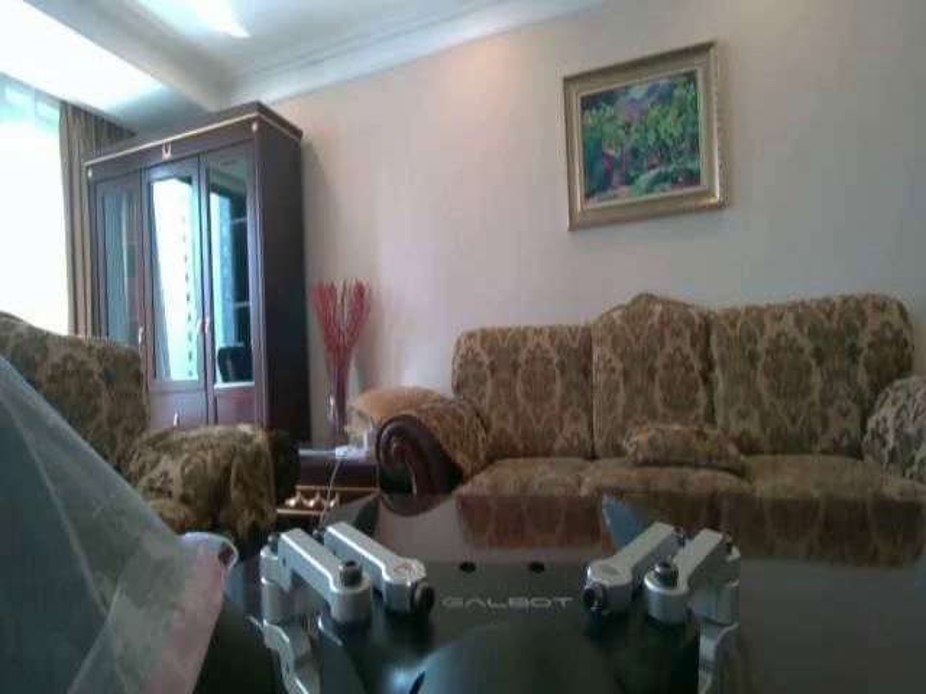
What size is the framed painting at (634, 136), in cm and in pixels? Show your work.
Real span ≈ 78.3 cm
Opposite edges: (567, 140), (721, 131)
Span in pixels = √((721 - 567)² + (140 - 131)²) = 154 px
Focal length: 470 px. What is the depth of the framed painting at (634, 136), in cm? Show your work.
Depth = focal length · real span / span in pixels = 470 · 78.3 / 154 = 239.0 cm
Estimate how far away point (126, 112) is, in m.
3.429
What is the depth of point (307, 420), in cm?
318.4
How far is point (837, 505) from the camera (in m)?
1.110
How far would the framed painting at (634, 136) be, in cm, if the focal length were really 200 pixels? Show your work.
Depth = focal length · real span / span in pixels = 200 · 78.3 / 154 = 101.7 cm
